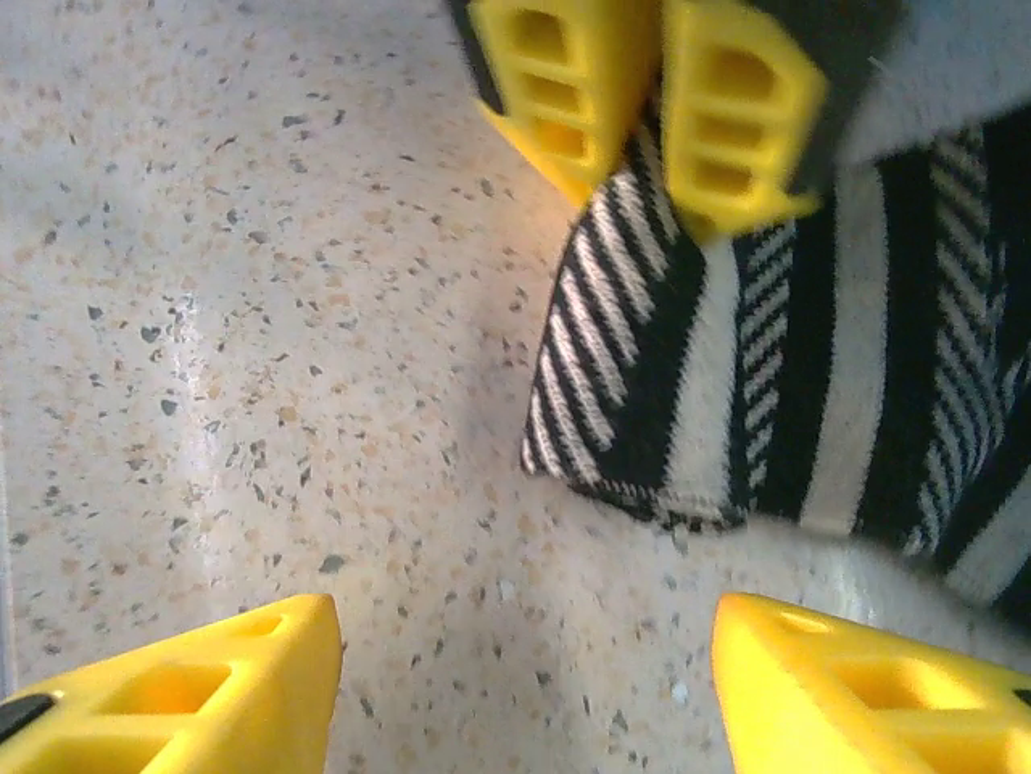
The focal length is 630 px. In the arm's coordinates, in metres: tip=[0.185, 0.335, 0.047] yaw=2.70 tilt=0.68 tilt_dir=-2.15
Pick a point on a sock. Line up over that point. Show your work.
Sock: pixel (774, 389)
Where the gripper would land: (505, 599)
Gap right in the image ~ 0.051 m
Gap up in the image ~ 0.041 m
Image right, in the arm's axes = (cos(yaw), sin(yaw)) = (cos(2.70), sin(2.70)) = (-0.904, 0.427)
Image up, in the arm's axes = (-sin(yaw), cos(yaw)) = (-0.427, -0.904)
Move = gap right * image right + gap up * image up = 0.051 * (-0.904, 0.427) + 0.041 * (-0.427, -0.904) = (-0.064, -0.015) m
Goal = tip + move = (0.185, 0.335) + (-0.064, -0.015) = (0.121, 0.320) m
Length of the move = sqrt((-0.064)**2 + (-0.015)**2) = 0.066 m
Already lined up (within 0.02 m)? 0.066 >= 0.02, so no
